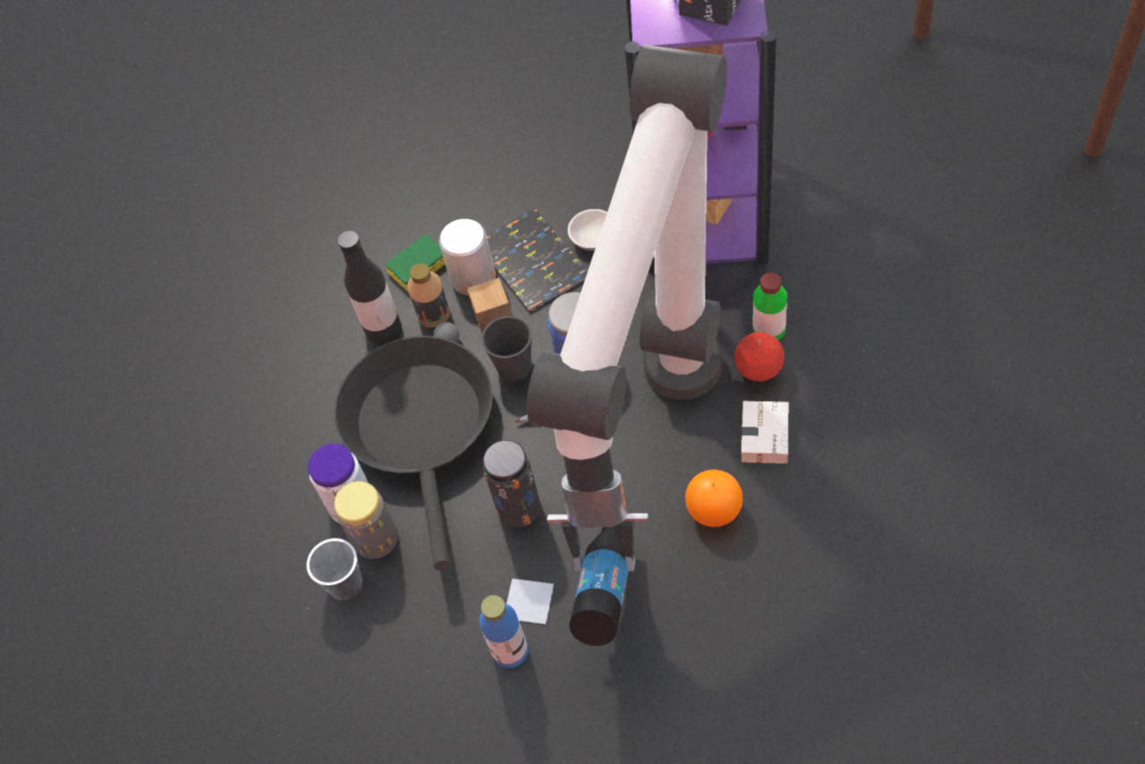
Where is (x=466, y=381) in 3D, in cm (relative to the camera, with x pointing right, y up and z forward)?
(-16.3, 0.1, 204.3)

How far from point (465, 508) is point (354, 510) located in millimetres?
187

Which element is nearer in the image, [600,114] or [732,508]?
[732,508]

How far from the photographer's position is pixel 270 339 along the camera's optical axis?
6.988 feet

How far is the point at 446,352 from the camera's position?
2.047 m

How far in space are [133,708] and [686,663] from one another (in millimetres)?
757

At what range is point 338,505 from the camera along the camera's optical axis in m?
1.813

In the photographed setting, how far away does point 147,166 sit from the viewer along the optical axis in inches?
93.09

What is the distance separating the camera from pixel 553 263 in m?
2.142

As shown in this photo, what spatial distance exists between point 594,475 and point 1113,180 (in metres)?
1.070

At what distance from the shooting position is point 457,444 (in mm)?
1984

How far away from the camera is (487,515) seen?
1.919 metres

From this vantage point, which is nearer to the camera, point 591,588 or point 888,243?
point 591,588

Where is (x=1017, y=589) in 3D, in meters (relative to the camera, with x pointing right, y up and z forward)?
(0.595, -0.277, 1.777)

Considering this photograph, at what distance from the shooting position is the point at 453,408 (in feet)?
6.623

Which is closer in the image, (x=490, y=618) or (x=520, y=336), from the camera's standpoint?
(x=490, y=618)

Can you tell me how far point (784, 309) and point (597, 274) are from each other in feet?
1.610
